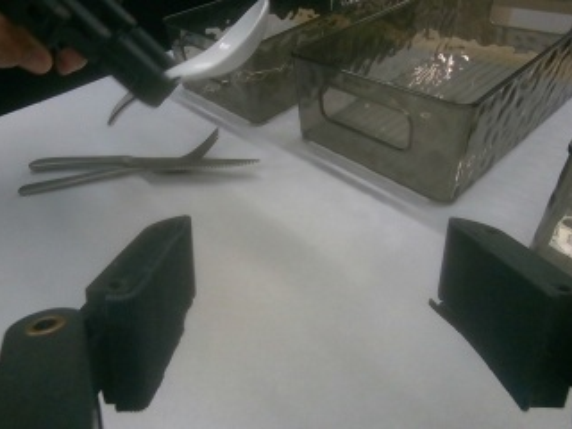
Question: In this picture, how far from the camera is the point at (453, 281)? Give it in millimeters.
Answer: ~94 mm

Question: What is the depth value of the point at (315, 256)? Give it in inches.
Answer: ~9.9 in

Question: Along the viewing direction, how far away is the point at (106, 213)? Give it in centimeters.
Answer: ~30.8 cm

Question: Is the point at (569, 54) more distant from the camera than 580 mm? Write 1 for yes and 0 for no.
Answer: 0

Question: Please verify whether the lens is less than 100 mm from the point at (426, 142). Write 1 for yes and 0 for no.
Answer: 0

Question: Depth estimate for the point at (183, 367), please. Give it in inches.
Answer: ~8.1 in

